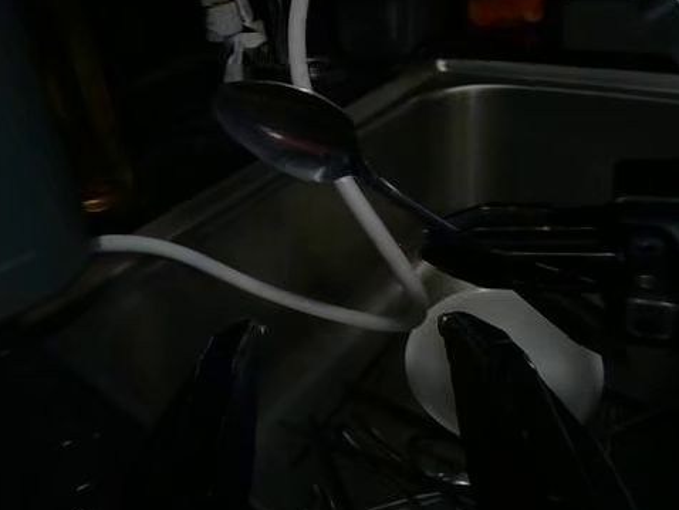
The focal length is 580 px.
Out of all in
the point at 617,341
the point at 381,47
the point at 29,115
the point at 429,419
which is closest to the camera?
the point at 617,341

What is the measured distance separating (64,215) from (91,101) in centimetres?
9.1

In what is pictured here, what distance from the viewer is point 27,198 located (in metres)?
0.28

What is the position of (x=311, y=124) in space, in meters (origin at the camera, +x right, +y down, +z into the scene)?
(-0.011, -0.050, 0.216)

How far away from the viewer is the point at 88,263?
33.0 centimetres

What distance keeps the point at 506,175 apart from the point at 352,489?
14.27 inches

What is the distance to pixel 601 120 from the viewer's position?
0.56 meters

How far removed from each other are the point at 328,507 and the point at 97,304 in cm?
23.0

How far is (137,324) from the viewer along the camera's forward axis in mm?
358

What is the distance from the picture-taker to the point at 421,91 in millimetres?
575

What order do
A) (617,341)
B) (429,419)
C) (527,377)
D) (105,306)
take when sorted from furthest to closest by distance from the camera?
(429,419) > (105,306) > (617,341) > (527,377)

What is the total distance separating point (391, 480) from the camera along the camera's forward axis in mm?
457

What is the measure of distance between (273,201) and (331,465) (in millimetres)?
215

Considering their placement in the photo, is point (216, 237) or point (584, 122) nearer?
point (216, 237)

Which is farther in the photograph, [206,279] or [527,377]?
[206,279]

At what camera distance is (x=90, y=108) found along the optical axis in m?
0.35

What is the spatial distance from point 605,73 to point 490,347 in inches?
21.21

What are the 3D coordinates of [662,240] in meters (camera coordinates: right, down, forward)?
(0.107, -0.005, 0.195)

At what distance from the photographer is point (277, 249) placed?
46.9cm

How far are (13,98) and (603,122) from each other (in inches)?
19.97

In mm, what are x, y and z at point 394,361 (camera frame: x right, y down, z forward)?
(51, 100, 553)

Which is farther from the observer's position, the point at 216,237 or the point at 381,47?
the point at 381,47

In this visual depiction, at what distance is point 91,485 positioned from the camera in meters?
0.21
